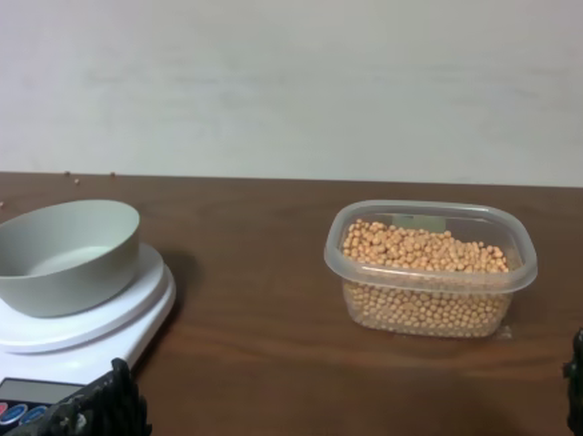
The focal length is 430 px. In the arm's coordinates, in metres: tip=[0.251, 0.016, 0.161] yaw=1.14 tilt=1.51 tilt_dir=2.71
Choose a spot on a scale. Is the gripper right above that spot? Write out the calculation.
Scale: pixel (14, 360)
Going straight down, the gripper lands: below the image
Gap right in the image: about -0.232 m
Gap up in the image: about 0.158 m
Image right, in the arm's axes = (cos(yaw), sin(yaw)) = (cos(1.14), sin(1.14)) = (0.418, 0.909)
Image up, in the arm's axes = (-sin(yaw), cos(yaw)) = (-0.909, 0.418)
Move = gap right * image right + gap up * image up = -0.232 * (0.418, 0.909) + 0.158 * (-0.909, 0.418) = (-0.241, -0.145) m
Target = tip + move = (0.251, 0.016) + (-0.241, -0.145) = (0.010, -0.129) m
Distance to move = sqrt((-0.241)^2 + (-0.145)^2) = 0.281 m
Lined up (within 0.02 m)? 0.281 >= 0.02, so no
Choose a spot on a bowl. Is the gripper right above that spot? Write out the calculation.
Bowl: pixel (52, 259)
Going straight down, the gripper lands: below the image
Gap right in the image: about -0.255 m
Gap up in the image: about 0.256 m
Image right, in the arm's axes = (cos(yaw), sin(yaw)) = (cos(1.14), sin(1.14)) = (0.418, 0.909)
Image up, in the arm's axes = (-sin(yaw), cos(yaw)) = (-0.909, 0.418)
Move = gap right * image right + gap up * image up = -0.255 * (0.418, 0.909) + 0.256 * (-0.909, 0.418) = (-0.339, -0.125) m
Target = tip + move = (0.251, 0.016) + (-0.339, -0.125) = (-0.088, -0.109) m
Distance to move = sqrt((-0.339)^2 + (-0.125)^2) = 0.361 m
Lined up (within 0.02 m)? 0.361 >= 0.02, so no
